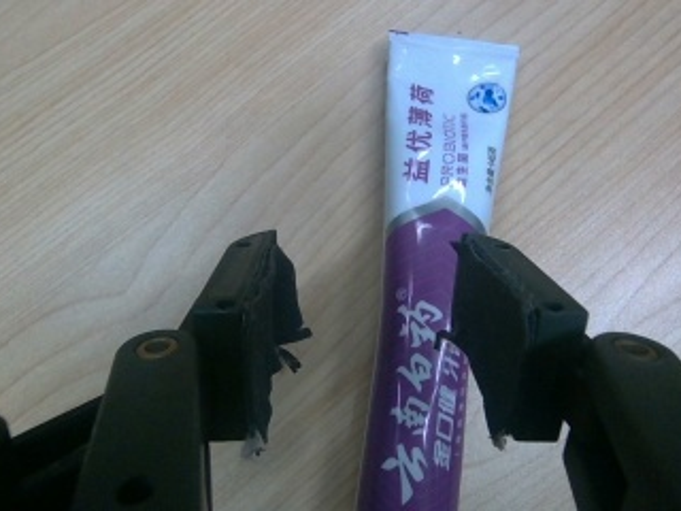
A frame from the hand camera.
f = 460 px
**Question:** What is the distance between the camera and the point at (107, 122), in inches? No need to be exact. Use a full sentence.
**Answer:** The estimated depth of the point at (107, 122) from the camera is 7 in.

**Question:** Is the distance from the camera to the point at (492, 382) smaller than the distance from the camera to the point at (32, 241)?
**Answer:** yes

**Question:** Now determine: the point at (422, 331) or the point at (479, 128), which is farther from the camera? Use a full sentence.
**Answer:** In terms of distance to the camera, between the point at (422, 331) and the point at (479, 128) the larger belongs to the point at (479, 128).

